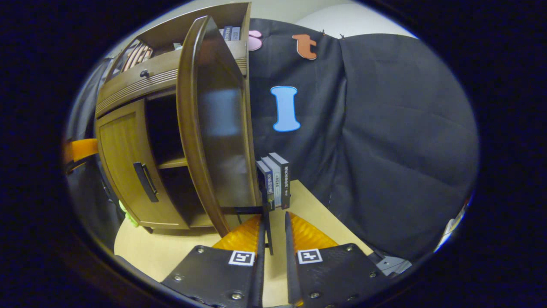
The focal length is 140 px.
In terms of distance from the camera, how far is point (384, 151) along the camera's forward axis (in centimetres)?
63.2

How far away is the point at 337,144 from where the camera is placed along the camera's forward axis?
3.147ft

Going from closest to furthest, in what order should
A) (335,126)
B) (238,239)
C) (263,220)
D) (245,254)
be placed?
(245,254) < (238,239) < (263,220) < (335,126)

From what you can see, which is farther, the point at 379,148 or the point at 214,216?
the point at 379,148

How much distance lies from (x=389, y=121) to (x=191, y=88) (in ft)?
2.92

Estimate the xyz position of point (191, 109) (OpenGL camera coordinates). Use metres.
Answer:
(-0.052, 0.032, -0.073)

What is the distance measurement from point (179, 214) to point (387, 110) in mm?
1031

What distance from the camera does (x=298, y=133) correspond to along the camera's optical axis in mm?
864

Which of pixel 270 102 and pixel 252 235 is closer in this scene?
pixel 252 235

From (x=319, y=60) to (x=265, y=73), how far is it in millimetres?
486

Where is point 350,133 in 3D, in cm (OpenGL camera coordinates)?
(53.2, 16.3, -84.3)

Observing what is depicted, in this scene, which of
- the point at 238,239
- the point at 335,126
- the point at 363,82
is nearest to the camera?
the point at 238,239

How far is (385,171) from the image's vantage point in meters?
0.63

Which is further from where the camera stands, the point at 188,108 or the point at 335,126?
the point at 335,126

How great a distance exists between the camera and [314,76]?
0.84 metres

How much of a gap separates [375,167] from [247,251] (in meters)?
0.90

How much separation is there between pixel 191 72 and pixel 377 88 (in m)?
0.94

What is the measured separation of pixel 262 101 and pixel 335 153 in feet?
2.19

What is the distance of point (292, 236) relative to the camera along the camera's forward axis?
8.8cm

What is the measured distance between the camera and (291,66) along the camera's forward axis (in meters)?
0.78

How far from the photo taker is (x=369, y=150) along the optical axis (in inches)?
28.55

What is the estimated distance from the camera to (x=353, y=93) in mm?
754

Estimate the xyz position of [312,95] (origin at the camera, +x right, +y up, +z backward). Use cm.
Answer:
(27.1, 46.2, -86.9)
